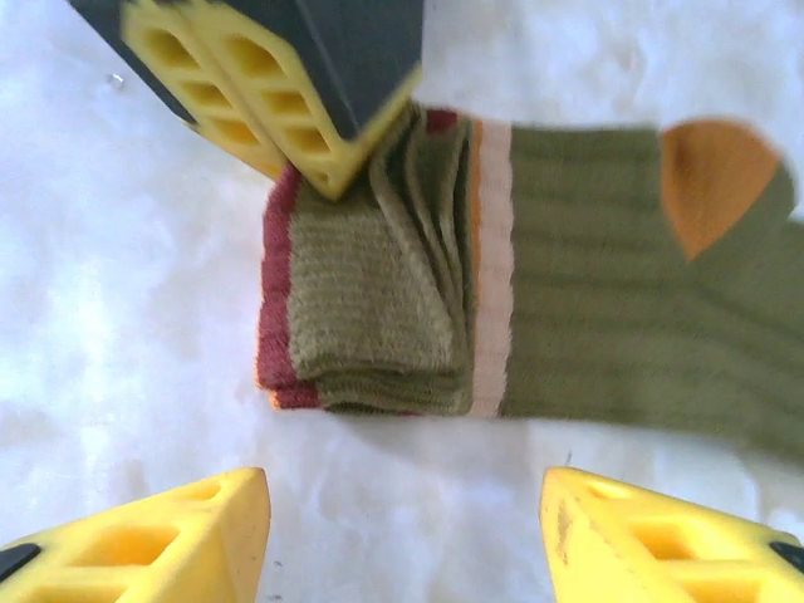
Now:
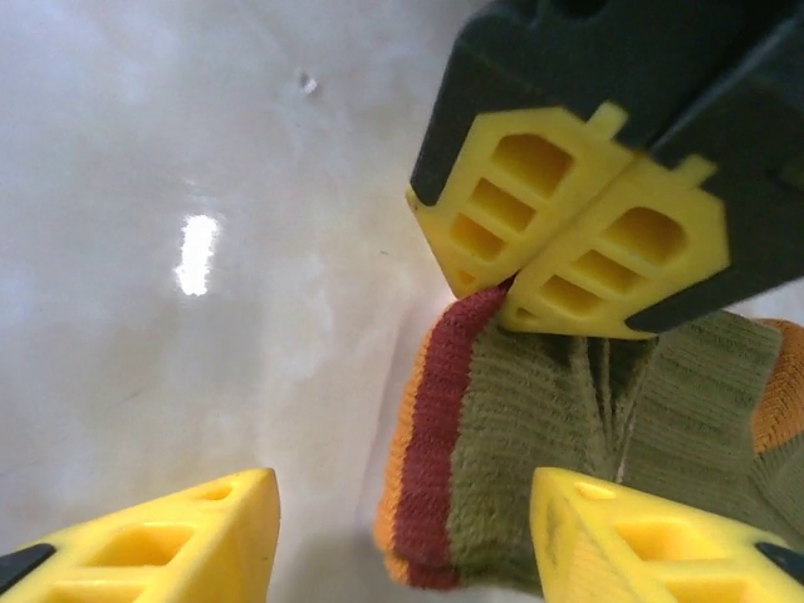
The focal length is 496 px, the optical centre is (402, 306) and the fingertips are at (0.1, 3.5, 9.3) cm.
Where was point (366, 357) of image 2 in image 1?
[208, 259]
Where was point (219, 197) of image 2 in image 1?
[61, 179]
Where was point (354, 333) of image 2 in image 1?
[193, 242]
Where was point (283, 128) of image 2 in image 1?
[102, 117]
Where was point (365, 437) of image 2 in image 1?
[220, 317]
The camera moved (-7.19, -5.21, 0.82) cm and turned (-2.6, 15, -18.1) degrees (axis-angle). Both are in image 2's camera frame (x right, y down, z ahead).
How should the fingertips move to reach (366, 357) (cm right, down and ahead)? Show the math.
In image 1: (208, 259)
Lens distortion: small
Corrected for the turn = (208, 259) rotated by (2.6, -15, 18.1) degrees = (71, 138)
Shift in x = 71 − 366 = -295 px
Pixels from centre = 71 − 402 = -331 px
Depth = (focal length × move right − pixels from centre × move ahead) / shift = (496 × (-7.19) − (-331) × 0.82) / (-295) = (-3566.24 − (-271.42)) / (-295) = -3294.82 / (-295) = 11.2 cm
Right of the camera = (x − centre x) × depth / focal length = (366 − 402) × 11.2 / 496 = -0.8 cm
Down from the camera = (y − centre y) × depth / focal length = (357 − 306) × 11.2 / 496 = 1.2 cm
Offset = (right, down, depth) − fingertips = (-0.8, 1.2, 11.2) − (0.1, 3.5, 9.3) = (-0.9, -2.3, 1.9) cm
If I closed now, would that point be between the fingertips? no
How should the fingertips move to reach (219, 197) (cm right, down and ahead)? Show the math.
In image 1: (61, 179)
Lens distortion: small
Corrected for the turn = (61, 179) rotated by (2.6, -15, 18.1) degrees = (-102, -32)
Shift in x = -102 − 219 = -321 px
Pixels from centre = -102 − 402 = -504 px
Depth = (focal length × move right − pixels from centre × move ahead) / shift = (496 × (-7.19) − (-504) × 0.82) / (-321) = (-3566.24 − (-413.28)) / (-321) = -3152.96 / (-321) = 9.8 cm
Right of the camera = (x − centre x) × depth / focal length = (219 − 402) × 9.8 / 496 = -3.6 cm
Down from the camera = (y − centre y) × depth / focal length = (197 − 306) × 9.8 / 496 = -2.2 cm
Offset = (right, down, depth) − fingertips = (-3.6, -2.2, 9.8) − (0.1, 3.5, 9.3) = (-3.7, -5.7, 0.5) cm
If I closed now, would that point be between the fingertips? no
